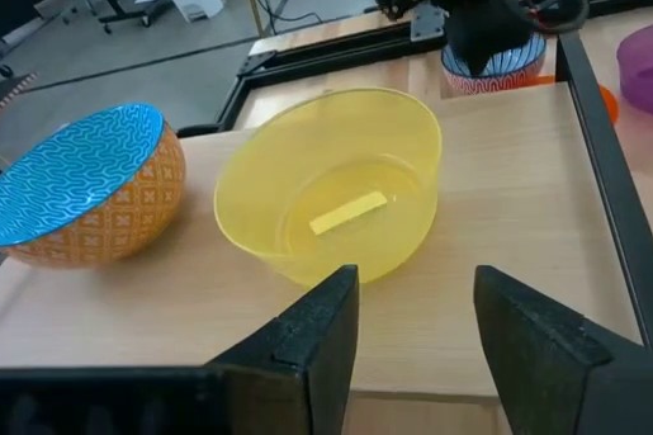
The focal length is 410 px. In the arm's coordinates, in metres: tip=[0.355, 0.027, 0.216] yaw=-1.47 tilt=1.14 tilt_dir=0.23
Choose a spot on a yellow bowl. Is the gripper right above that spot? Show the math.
Yellow bowl: at (327, 187)
Where the gripper would land: (456, 390)
Gap right in the image: about -0.064 m
Gap up in the image: about 0.127 m
Image right, in the arm's axes = (cos(yaw), sin(yaw)) = (cos(-1.47), sin(-1.47)) = (0.101, -0.995)
Image up, in the arm's axes = (-sin(yaw), cos(yaw)) = (0.995, 0.101)
Move = gap right * image right + gap up * image up = -0.064 * (0.101, -0.995) + 0.127 * (0.995, 0.101) = (0.120, 0.077) m
New position = tip + move = (0.355, 0.027) + (0.120, 0.077) = (0.475, 0.104) m
Length of the move = sqrt(0.120^2 + 0.077^2) = 0.143 m
Lined up (within 0.02 m)? 0.143 >= 0.02, so no
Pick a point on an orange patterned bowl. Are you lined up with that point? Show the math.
Orange patterned bowl: at (88, 170)
Where the gripper would land: (456, 390)
Gap right in the image: about -0.226 m
Gap up in the image: about 0.151 m
Image right, in the arm's axes = (cos(yaw), sin(yaw)) = (cos(-1.47), sin(-1.47)) = (0.101, -0.995)
Image up, in the arm's axes = (-sin(yaw), cos(yaw)) = (0.995, 0.101)
Move = gap right * image right + gap up * image up = -0.226 * (0.101, -0.995) + 0.151 * (0.995, 0.101) = (0.127, 0.240) m
New position = tip + move = (0.355, 0.027) + (0.127, 0.240) = (0.482, 0.267) m
Length of the move = sqrt(0.127^2 + 0.240^2) = 0.272 m
Lined up (within 0.02 m)? 0.272 >= 0.02, so no
